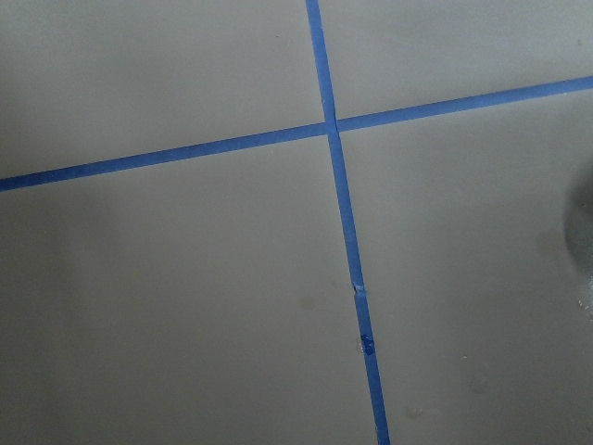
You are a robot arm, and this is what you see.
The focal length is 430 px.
[request] camera to the point at (169, 178) distance pls
A) 35 cm
B) 60 cm
C) 20 cm
[reply] A)
[request] Can you tell how far the point at (348, 283) is from the camera?
A) 71 cm
B) 145 cm
C) 297 cm
D) 35 cm
[reply] D)
[request] Check: the point at (591, 57) nearer than 70 cm to camera?
A) No
B) Yes
[reply] B)
[request] In this picture, how far from the camera is the point at (215, 115)?
A) 21 cm
B) 34 cm
[reply] B)
[request] How far into the scene is the point at (101, 403), counting from the camera?
A) 50 cm
B) 36 cm
[reply] B)
[request] Estimate the distance from the camera to the point at (284, 334).
A) 6 cm
B) 20 cm
C) 11 cm
D) 35 cm
[reply] D)
